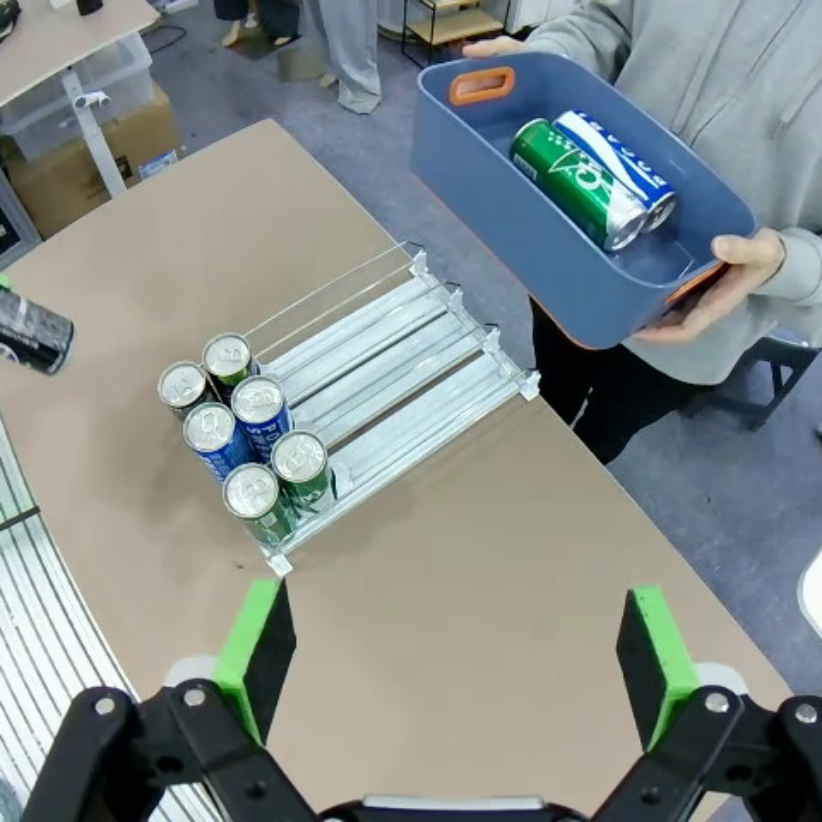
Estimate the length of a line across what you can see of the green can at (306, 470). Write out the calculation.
Actual span ≈ 4.6 cm
Opposite edges: (282, 482), (327, 462)
Span in pixels = √((327 − 282)² + (482 − 462)²) = 49 px
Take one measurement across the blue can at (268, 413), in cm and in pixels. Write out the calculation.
Actual span ≈ 4.6 cm
Opposite edges: (244, 428), (285, 404)
Span in pixels = √((285 − 244)² + (428 − 404)²) = 48 px
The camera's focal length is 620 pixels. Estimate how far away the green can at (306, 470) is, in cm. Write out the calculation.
Distance from the camera = focal length × actual span / span in pixels = 620 × 4.6 / 49 = 58.2 cm
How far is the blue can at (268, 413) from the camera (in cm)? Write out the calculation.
Distance from the camera = focal length × actual span / span in pixels = 620 × 4.6 / 48 = 59.4 cm
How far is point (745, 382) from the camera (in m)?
1.85
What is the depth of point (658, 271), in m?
0.54
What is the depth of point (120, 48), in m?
1.43
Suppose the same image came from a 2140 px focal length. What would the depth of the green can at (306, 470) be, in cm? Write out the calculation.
Distance from the camera = focal length × actual span / span in pixels = 2140 × 4.6 / 49 = 200.9 cm
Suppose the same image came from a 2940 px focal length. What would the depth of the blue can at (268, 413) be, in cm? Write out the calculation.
Distance from the camera = focal length × actual span / span in pixels = 2940 × 4.6 / 48 = 281.7 cm
